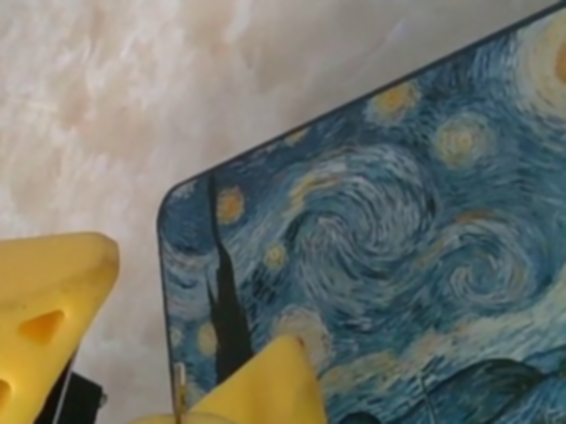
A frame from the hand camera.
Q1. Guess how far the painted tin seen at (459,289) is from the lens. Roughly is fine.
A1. Approx. 19 cm.

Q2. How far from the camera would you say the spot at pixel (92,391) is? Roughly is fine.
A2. Approx. 20 cm.

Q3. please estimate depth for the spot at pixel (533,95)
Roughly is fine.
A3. Approx. 18 cm.

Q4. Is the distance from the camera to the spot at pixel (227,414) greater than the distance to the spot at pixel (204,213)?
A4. No.

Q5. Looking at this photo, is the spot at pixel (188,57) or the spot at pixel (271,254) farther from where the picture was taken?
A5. The spot at pixel (188,57).

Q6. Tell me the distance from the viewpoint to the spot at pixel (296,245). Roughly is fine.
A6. Approx. 22 cm.

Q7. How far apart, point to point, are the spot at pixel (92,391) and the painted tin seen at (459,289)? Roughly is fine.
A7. Approx. 11 cm.

